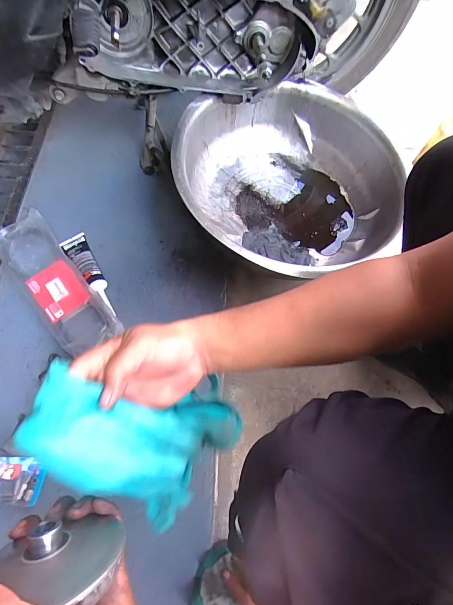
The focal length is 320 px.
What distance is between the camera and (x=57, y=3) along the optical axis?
0.418m

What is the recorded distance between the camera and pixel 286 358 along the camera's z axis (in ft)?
1.078

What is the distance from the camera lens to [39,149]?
0.836m

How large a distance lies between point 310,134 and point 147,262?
1.667 feet

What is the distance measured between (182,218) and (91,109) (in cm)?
42.4

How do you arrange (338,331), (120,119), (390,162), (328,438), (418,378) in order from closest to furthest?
(328,438) → (338,331) → (418,378) → (390,162) → (120,119)

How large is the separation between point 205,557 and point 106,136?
97.5cm

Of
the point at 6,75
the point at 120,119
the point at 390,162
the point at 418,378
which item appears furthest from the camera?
the point at 120,119

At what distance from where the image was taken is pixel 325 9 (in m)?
0.528

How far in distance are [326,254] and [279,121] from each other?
1.139 feet

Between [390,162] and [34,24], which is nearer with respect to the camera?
[34,24]

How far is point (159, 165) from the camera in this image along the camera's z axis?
2.619 ft

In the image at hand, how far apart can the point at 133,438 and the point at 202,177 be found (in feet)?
2.054

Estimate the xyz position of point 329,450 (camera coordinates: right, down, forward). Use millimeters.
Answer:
(82, 117, 255)

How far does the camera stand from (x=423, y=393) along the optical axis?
64.3 cm

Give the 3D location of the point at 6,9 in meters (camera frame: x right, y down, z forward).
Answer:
(-0.284, -0.377, 0.415)

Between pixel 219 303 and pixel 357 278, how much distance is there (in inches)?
16.05

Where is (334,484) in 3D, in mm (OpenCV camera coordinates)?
(79, 134, 238)

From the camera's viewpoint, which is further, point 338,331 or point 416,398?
point 416,398

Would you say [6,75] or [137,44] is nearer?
[6,75]

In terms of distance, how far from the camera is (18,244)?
0.725 m

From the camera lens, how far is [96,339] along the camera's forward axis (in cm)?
63.9

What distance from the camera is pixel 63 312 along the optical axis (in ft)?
2.188
